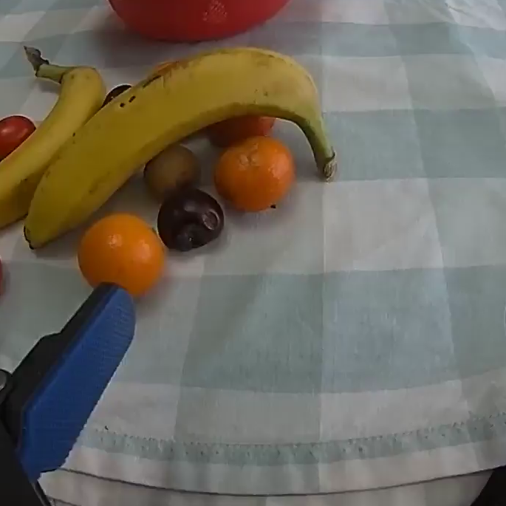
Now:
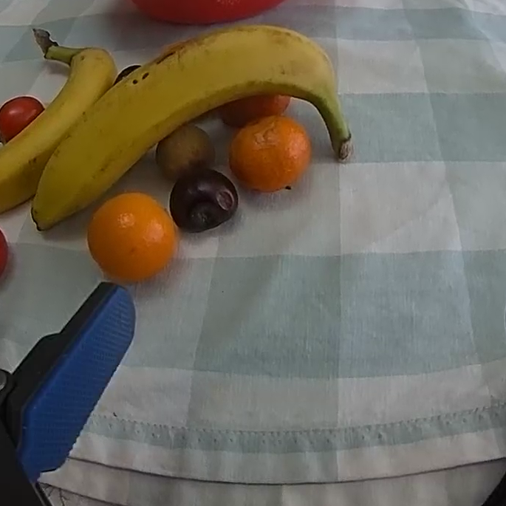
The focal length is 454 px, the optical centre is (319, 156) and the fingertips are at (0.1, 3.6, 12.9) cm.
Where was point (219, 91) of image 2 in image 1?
[205, 113]
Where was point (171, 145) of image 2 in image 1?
[158, 166]
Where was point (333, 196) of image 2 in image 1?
[317, 214]
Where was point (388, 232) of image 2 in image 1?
[371, 250]
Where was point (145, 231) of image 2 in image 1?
[133, 250]
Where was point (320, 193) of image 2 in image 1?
[304, 211]
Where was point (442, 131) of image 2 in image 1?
[425, 148]
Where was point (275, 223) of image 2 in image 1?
[259, 242]
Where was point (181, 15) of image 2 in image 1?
[169, 33]
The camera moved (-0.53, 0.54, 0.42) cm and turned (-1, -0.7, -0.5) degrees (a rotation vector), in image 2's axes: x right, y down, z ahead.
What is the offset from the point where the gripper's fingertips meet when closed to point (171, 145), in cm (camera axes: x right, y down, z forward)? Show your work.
In image 1: (158, 166)
Lens distortion: too large to triangulate
Depth by eye: about 20.3 cm
Right of the camera: about -6.9 cm
Down from the camera: about -0.5 cm
From the fingertips = (right, down, depth) - fingertips = (-6.9, -0.5, 20.3) - (0.1, 3.6, 12.9) = (-7.0, -4.1, 7.4) cm
Would the fingertips close on that exact spot? no
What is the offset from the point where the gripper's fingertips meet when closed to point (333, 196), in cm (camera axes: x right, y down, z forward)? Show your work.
In image 1: (317, 214)
Lens distortion: small
Without the rotation = (317, 214) rotated by (1, 0.7, 0.5) degrees = (322, 206)
Disparity in x = 322 - 333 = -11 px
Pixels from centre = 322 - 319 = 3 px
Depth = (focal length * move right - pixels from centre * move ahead) / disparity = (454 * (-0.53) - 3 * 0.42) / (-11) = (-240.62 - 1.26) / (-11) = -241.88 / (-11) = 22.0 cm
Right of the camera = (x - centre x) * depth / focal length = (333 - 319) * 22.0 / 454 = 0.7 cm
Down from the camera = (y - centre y) * depth / focal length = (196 - 156) * 22.0 / 454 = 1.9 cm
From the fingertips = (right, down, depth) - fingertips = (0.7, 1.9, 22.0) - (0.1, 3.6, 12.9) = (0.6, -1.7, 9.1) cm
Would the fingertips close on that exact spot? no
